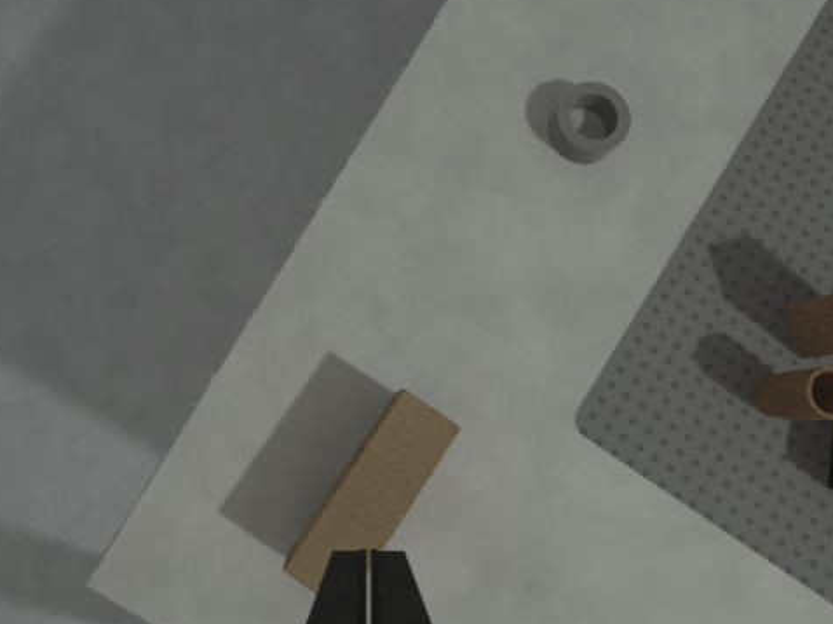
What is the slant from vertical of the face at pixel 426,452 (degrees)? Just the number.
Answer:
90
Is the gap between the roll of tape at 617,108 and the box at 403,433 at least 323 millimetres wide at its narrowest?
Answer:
No.
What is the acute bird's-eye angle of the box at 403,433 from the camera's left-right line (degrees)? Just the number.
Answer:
57
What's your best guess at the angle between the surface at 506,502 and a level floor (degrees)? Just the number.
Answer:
0
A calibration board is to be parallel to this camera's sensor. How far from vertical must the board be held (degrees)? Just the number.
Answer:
77
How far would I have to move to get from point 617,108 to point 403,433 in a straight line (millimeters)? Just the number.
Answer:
258
